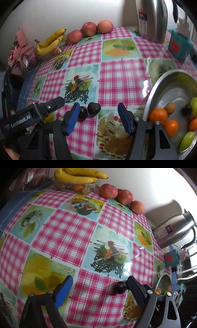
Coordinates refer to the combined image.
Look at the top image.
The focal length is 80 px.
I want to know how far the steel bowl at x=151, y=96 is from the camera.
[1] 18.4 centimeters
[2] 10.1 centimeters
[2]

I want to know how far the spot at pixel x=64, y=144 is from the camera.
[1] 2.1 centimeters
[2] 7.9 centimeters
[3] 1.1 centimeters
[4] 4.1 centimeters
[4]

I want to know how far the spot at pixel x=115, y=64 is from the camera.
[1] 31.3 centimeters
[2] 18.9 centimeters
[2]

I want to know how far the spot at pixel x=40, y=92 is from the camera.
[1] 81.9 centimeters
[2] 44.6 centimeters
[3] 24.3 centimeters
[3]

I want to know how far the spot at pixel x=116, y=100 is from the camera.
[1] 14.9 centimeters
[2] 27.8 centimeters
[1]

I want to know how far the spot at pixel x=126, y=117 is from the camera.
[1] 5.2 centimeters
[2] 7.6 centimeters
[2]

